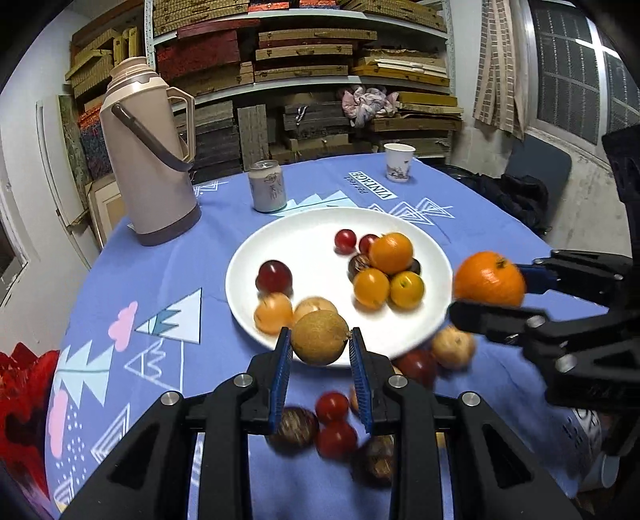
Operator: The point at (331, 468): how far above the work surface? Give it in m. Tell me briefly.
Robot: It's 0.000 meters up.
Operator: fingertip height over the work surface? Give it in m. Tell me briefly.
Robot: The tips are 0.097 meters up.
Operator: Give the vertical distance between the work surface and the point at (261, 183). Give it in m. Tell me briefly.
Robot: It's 0.059 meters up.
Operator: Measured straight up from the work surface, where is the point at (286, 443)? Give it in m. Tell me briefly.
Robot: Its height is 0.020 meters.
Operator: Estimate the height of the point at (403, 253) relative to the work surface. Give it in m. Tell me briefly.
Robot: Its height is 0.057 meters.
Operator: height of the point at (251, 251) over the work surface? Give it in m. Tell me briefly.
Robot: Its height is 0.028 meters.
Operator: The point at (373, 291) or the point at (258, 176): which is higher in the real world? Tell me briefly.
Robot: The point at (258, 176) is higher.
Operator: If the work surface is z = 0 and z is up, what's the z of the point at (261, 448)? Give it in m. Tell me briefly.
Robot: Its height is 0.000 meters.
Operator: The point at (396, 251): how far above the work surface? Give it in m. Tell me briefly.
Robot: It's 0.060 meters up.
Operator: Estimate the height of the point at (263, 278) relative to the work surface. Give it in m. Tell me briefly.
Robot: It's 0.040 meters up.
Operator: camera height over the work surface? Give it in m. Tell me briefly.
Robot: It's 0.209 meters up.
